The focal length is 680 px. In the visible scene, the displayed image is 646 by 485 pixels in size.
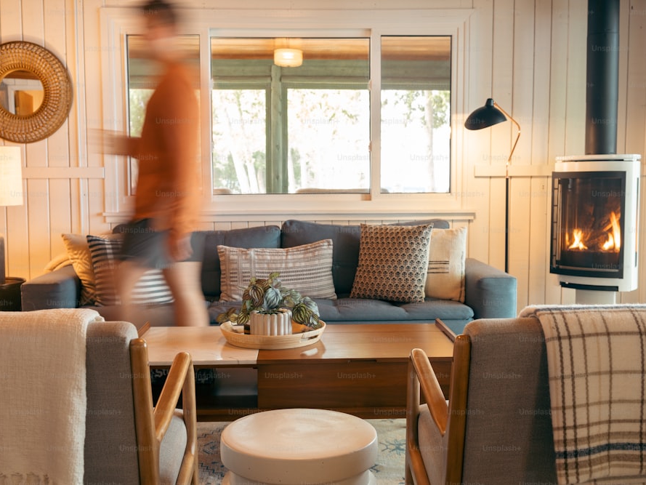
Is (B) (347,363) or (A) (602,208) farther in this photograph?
(A) (602,208)

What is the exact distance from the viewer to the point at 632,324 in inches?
58.3

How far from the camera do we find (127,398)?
1.47 metres

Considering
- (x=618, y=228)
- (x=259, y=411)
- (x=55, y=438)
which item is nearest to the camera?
(x=55, y=438)

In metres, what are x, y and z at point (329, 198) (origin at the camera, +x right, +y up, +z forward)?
(0.05, 0.31, 4.77)

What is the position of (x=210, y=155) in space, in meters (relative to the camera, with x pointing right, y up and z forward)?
(-0.79, 0.61, 4.76)

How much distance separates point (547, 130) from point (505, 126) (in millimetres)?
299

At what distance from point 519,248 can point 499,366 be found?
349 cm

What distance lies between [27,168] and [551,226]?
11.7ft

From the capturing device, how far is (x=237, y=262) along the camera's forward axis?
4.06 m

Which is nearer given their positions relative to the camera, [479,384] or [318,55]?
[479,384]

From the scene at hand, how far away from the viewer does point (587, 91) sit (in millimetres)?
4436

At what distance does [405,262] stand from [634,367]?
254 cm

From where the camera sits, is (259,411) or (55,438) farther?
(259,411)

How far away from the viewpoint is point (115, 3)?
15.0 ft

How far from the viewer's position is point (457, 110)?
4.71 m

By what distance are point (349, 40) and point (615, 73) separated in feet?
5.84

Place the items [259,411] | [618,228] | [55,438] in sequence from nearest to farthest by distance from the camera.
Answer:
1. [55,438]
2. [259,411]
3. [618,228]

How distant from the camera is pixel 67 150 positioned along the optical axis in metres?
4.61

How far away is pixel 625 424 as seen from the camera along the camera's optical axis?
148 centimetres

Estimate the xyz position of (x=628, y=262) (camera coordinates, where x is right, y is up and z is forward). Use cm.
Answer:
(188, -12, 418)

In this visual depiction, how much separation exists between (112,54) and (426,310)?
2733 mm

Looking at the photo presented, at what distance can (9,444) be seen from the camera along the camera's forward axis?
1.41 m
